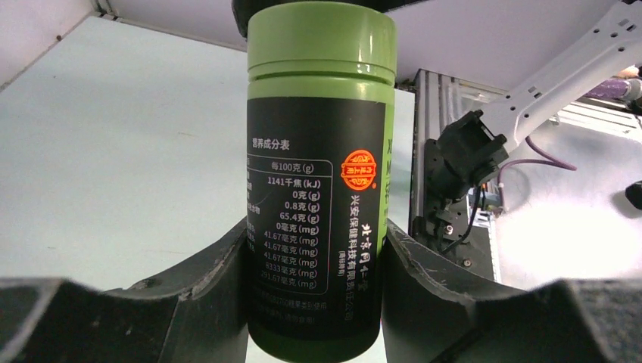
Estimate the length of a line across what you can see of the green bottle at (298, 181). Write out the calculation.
Real size ≈ 4.6 cm
Endpoints: (247, 181), (389, 183)
Apparent size = √((389 − 247)² + (183 − 181)²) = 142 px
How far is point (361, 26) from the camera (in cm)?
9.0
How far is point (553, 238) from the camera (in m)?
0.53
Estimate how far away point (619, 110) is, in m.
0.76
